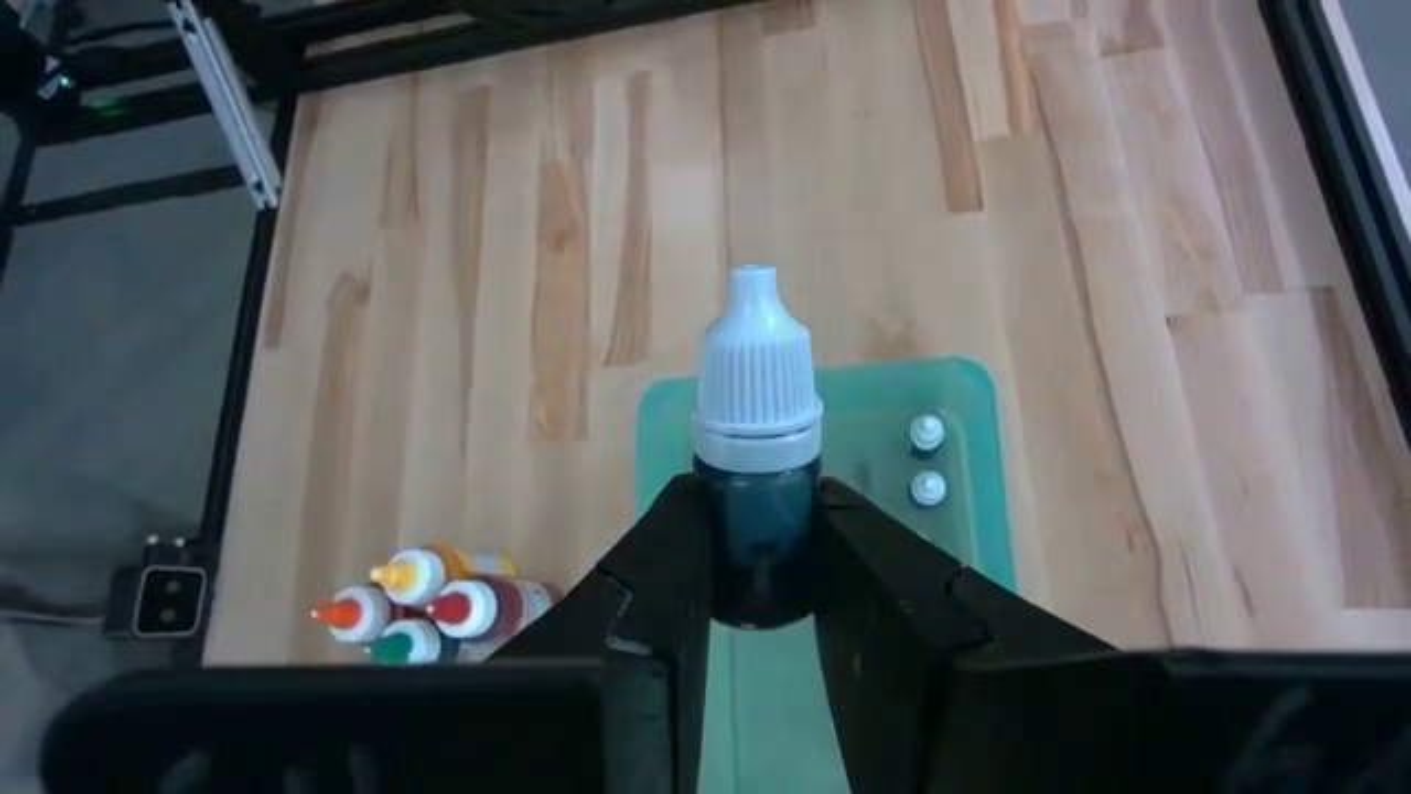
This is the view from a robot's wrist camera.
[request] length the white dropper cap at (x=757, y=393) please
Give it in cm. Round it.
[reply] 3 centimeters
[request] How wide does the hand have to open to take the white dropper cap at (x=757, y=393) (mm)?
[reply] 14 millimeters
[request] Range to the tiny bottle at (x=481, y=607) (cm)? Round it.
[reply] 35 centimeters
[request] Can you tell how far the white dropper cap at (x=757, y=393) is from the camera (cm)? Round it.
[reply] 9 centimeters
